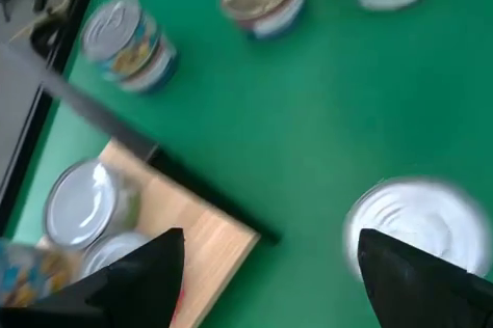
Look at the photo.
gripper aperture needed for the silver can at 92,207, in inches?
I'd put it at 3.4 in.
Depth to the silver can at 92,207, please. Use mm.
That's 286 mm.
